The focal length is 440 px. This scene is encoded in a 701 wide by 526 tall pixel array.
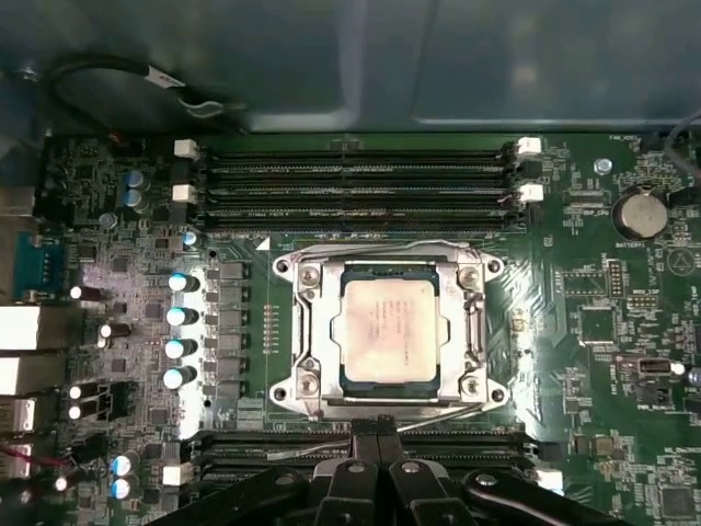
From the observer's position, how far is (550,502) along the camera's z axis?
0.319ft

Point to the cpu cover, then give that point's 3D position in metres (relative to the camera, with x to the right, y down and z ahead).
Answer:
(390, 265), at (0.018, -0.001, 0.191)

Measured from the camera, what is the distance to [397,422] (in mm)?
184

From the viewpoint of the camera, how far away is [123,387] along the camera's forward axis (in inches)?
7.45

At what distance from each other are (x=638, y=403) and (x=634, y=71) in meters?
0.135

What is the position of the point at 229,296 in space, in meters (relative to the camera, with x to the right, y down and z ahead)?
(-0.051, 0.012, 0.188)

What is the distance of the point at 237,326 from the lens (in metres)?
0.186

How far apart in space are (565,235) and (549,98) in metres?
0.060

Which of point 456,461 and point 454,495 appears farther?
point 456,461

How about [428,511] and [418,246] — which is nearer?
[428,511]

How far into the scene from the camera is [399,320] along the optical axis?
184 millimetres

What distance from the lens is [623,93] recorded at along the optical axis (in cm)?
17.1

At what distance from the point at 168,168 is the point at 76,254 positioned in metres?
0.058

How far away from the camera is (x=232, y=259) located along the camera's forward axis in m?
0.196

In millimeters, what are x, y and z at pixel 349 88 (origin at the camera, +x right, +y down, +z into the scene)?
(1, -70, 170)

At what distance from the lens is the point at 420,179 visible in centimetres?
19.6

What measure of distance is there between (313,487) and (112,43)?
149 mm

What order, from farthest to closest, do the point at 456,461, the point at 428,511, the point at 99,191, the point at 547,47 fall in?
the point at 99,191 → the point at 456,461 → the point at 547,47 → the point at 428,511
